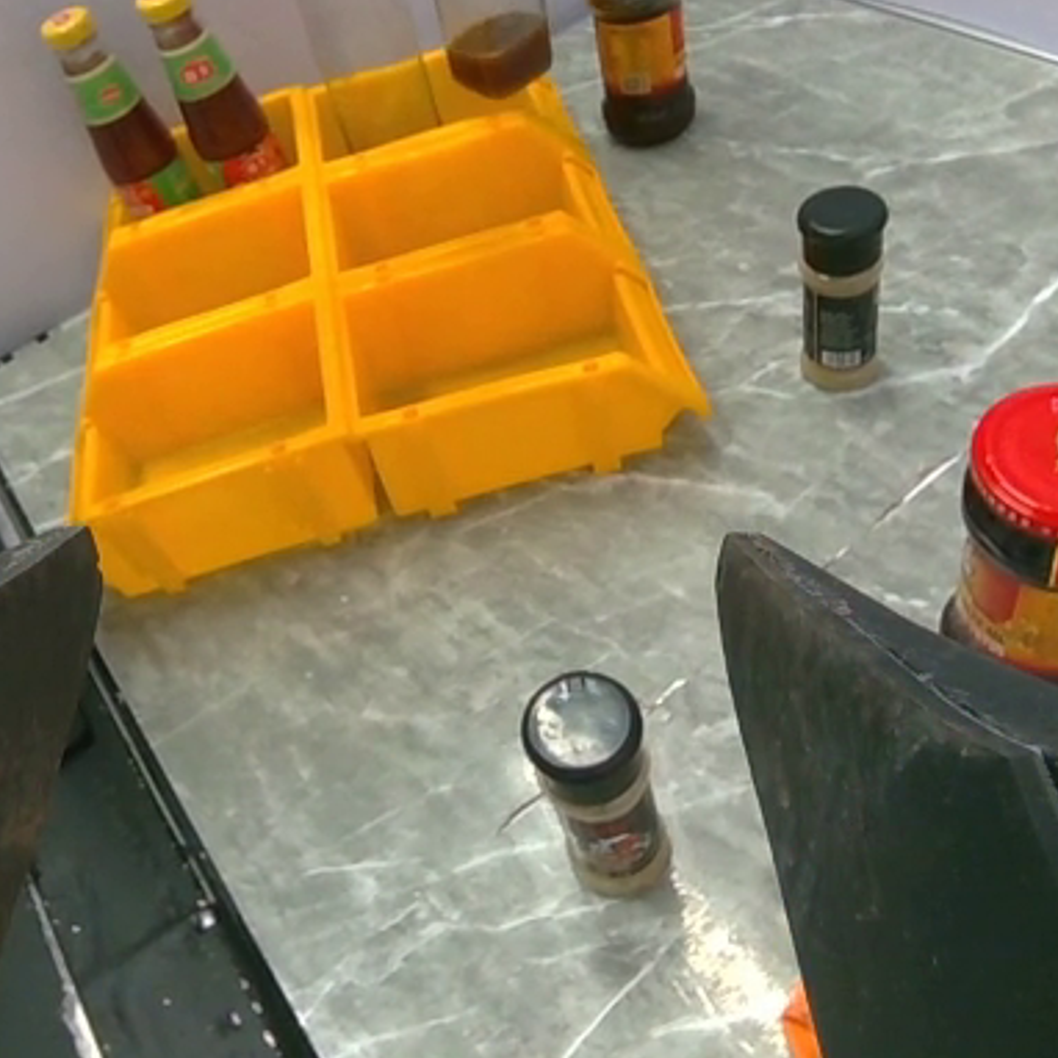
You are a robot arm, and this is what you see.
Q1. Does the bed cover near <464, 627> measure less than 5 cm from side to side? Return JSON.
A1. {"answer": null}

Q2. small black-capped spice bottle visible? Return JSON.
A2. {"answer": true}

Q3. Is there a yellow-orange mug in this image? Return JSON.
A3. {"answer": false}

